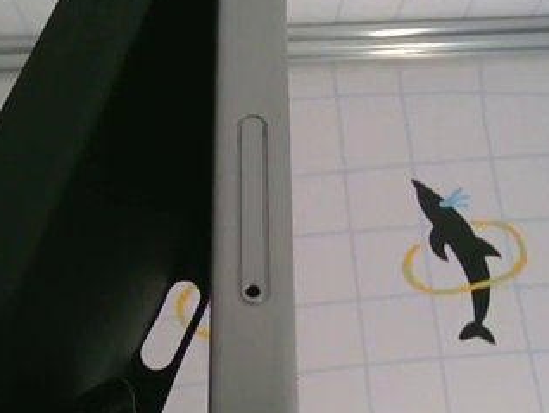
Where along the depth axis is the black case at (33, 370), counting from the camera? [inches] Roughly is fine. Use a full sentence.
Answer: The camera sees the black case at (33, 370) at a depth of 3 inches.
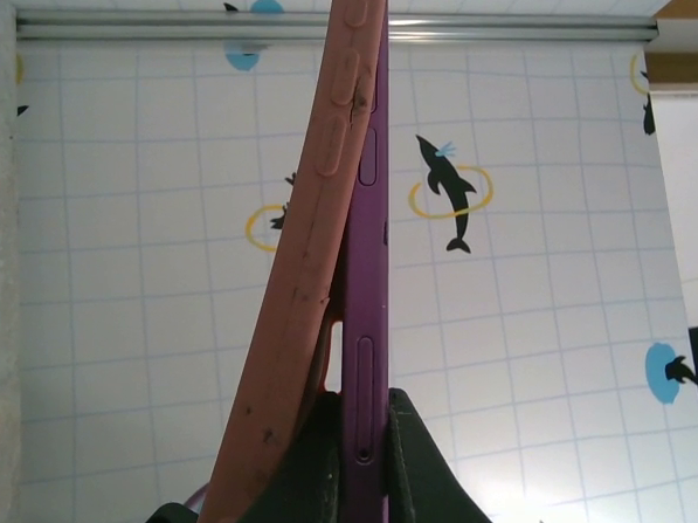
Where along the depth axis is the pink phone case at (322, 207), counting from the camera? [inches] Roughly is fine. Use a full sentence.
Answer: The camera sees the pink phone case at (322, 207) at a depth of 3 inches.
